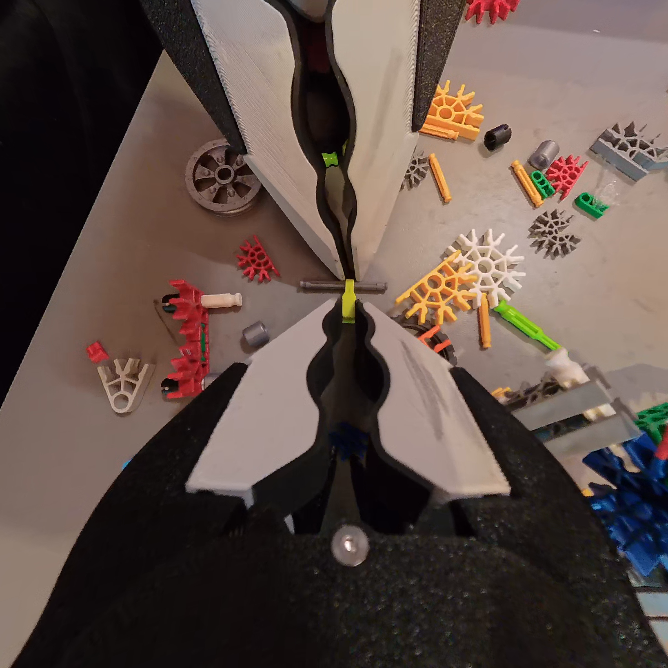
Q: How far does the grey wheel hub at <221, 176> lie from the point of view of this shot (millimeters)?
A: 169
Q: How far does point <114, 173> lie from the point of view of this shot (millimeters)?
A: 174
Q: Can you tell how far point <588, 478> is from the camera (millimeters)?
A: 138
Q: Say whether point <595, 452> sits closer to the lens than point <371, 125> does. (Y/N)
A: Y
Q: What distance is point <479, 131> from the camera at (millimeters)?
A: 159
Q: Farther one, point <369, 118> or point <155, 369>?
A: point <155, 369>
